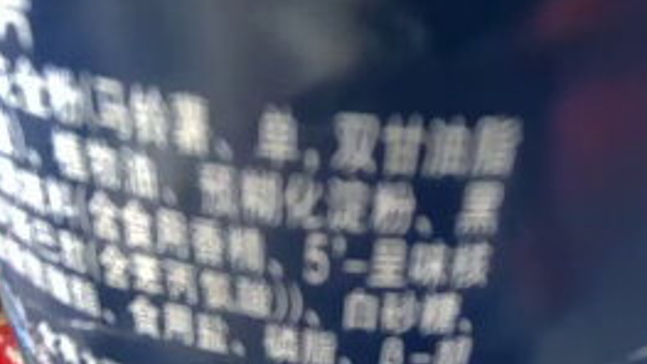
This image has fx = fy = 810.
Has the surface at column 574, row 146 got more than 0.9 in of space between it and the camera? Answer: Yes
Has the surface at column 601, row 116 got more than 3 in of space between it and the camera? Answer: No
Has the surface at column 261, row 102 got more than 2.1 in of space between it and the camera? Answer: No
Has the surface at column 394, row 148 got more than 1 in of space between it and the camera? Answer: Yes
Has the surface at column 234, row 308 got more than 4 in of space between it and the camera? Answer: No
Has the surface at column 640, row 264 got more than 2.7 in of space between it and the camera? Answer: No
